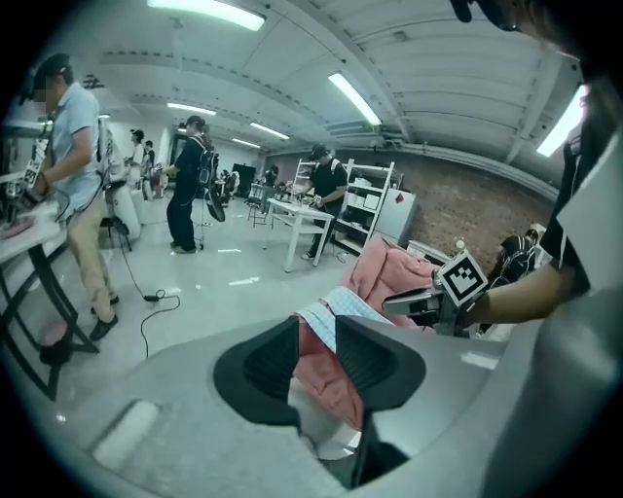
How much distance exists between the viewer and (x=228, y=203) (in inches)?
181.96

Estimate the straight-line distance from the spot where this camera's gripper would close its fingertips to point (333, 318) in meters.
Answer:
0.47

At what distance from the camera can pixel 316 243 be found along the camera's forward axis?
2.25 meters

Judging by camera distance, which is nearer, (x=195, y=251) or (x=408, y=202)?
(x=195, y=251)

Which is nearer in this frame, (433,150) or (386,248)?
(386,248)

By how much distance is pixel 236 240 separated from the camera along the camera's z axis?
2270 mm

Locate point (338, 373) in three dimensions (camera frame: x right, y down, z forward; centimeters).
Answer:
(9.0, 48.3, 44.3)

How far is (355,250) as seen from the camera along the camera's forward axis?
3.05 m

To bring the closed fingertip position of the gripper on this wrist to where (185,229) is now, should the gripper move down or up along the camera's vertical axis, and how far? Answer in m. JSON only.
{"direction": "up", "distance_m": 0.236}

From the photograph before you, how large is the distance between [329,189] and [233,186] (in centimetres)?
504.2

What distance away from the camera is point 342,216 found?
3296mm

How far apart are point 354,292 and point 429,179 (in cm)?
307.8

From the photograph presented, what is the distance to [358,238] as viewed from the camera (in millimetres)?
3327

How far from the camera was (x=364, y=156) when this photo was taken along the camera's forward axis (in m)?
3.31

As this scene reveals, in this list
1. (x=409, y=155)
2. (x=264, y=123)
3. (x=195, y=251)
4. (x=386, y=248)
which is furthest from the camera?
(x=264, y=123)

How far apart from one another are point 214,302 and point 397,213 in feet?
9.41

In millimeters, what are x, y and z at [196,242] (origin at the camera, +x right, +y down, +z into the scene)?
(-1722, -25, 1814)

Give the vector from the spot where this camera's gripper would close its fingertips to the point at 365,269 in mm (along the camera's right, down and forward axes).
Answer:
(259, 80, 629)

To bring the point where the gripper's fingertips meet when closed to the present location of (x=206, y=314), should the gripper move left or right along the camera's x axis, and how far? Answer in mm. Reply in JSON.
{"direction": "left", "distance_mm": 841}

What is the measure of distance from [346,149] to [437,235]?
320.5 centimetres

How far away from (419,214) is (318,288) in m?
2.50

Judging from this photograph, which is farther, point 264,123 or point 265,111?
point 264,123

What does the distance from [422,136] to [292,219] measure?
10.091 feet

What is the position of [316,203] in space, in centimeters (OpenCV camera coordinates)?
(3.5, -53.9, 190.7)

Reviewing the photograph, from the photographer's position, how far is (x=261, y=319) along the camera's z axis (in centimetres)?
108.0

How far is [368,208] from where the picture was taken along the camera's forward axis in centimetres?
277.5

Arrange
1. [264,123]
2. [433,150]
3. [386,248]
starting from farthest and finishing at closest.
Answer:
[264,123], [433,150], [386,248]
